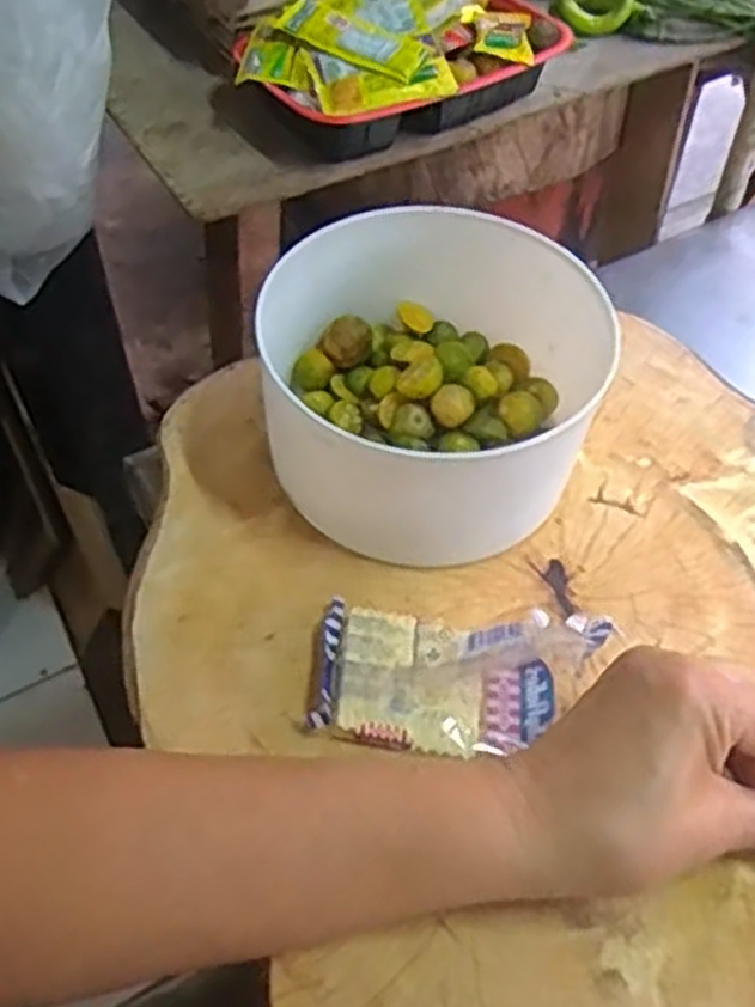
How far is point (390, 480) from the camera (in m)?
0.428
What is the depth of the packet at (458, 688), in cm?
39.9
